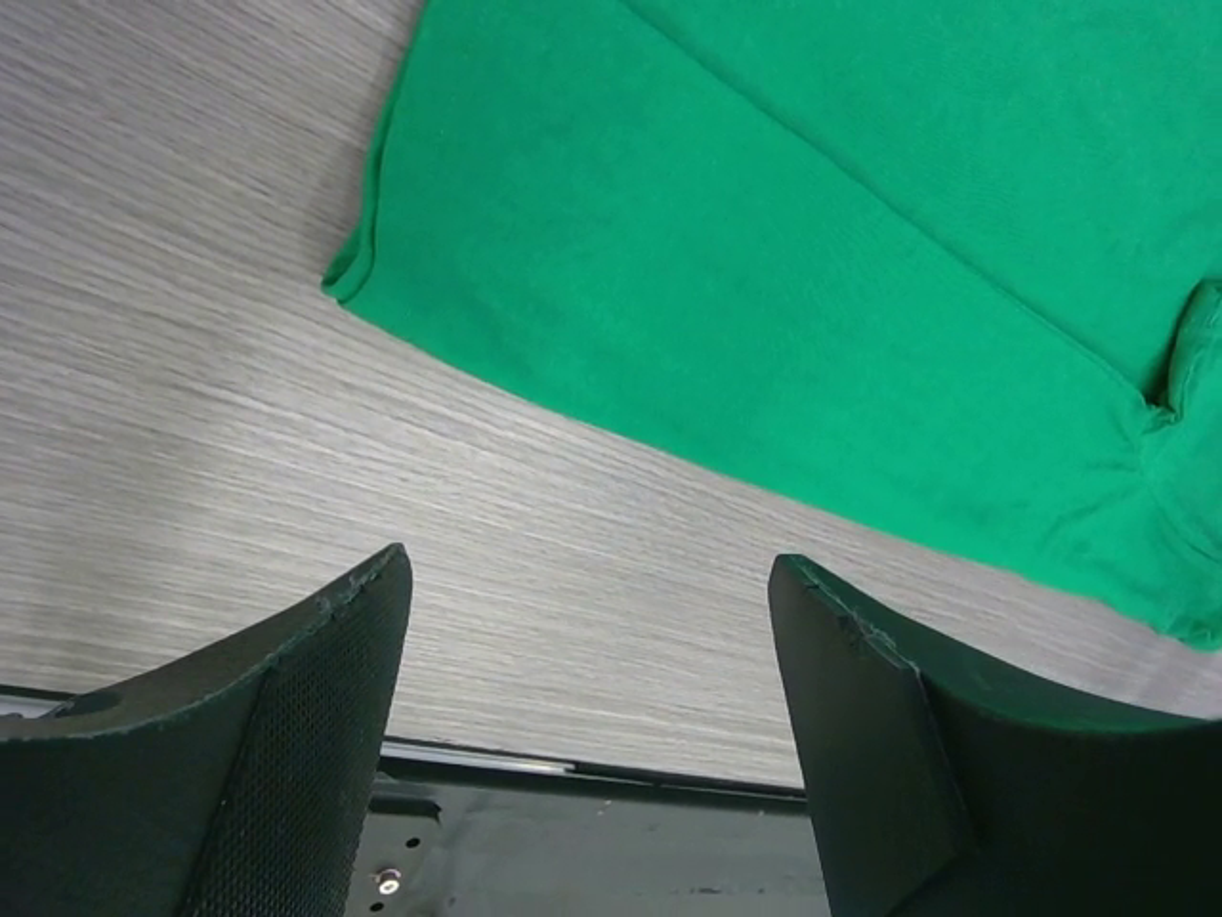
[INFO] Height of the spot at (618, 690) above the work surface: 0.0 inches
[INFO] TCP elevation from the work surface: 4.6 inches
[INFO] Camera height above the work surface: 9.2 inches
